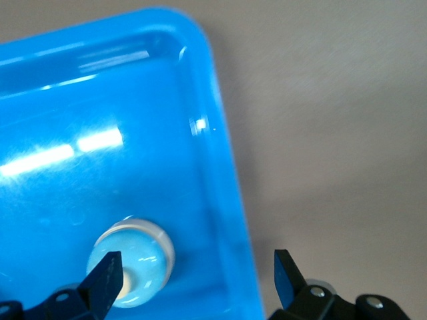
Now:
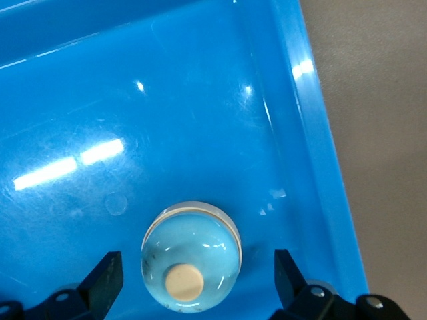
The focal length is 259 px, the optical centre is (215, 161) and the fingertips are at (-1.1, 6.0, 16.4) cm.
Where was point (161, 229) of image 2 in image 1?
[107, 241]
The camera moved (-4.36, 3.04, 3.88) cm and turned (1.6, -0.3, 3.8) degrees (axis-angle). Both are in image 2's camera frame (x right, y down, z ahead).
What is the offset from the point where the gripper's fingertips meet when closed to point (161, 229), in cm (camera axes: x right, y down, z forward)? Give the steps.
Match in image 1: (107, 241)
Lens distortion: small
Without the rotation = (107, 241) rotated by (-1.6, 0.3, -3.8) degrees = (113, 256)
Shift in x = 113 - 161 = -48 px
Pixels from centre = 113 - 215 = -102 px
Depth = (focal length * move right - pixels from centre * move ahead) / shift = (259 * (-4.36) - (-102) * 3.88) / (-48) = (-1129.24 - (-395.76)) / (-48) = -733.48 / (-48) = 15.3 cm
Right of the camera = (x - centre x) * depth / focal length = (161 - 215) * 15.3 / 259 = -3.2 cm
Down from the camera = (y - centre y) * depth / focal length = (229 - 161) * 15.3 / 259 = 4.0 cm
Offset = (right, down, depth) - fingertips = (-3.2, 4.0, 15.3) - (-1.1, 6.0, 16.4) = (-2.1, -2.0, -1.1) cm
Between the fingers? no
